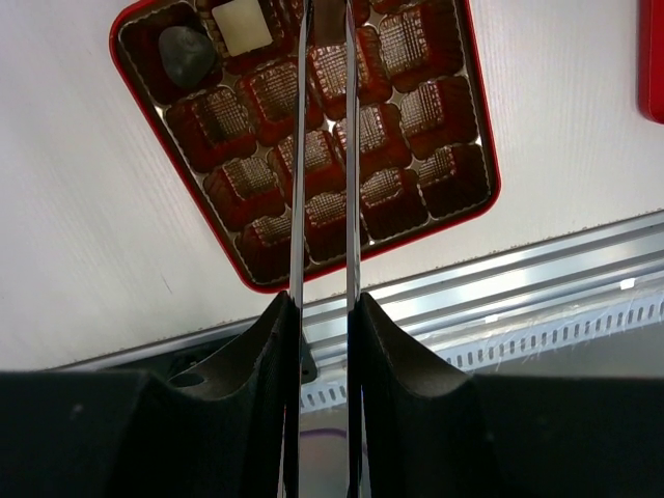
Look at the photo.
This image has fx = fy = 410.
the tray near (430, 176) along-axis distance ahead of gripper - 14.5 centimeters
sideways move to the tray near (430, 176) - right by 7.4 centimeters
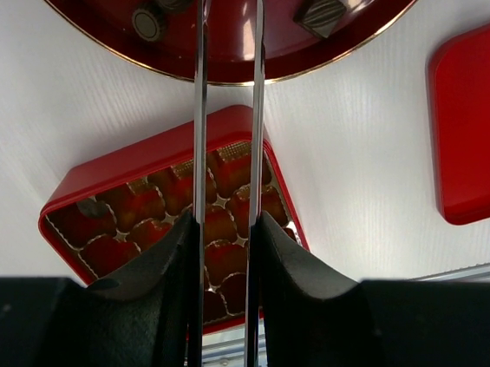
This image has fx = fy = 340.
the red tray near (470, 65) along-axis distance ahead of gripper - 14.6 centimeters
sideways move to the red tray near (470, 65) - right by 18.6 centimeters
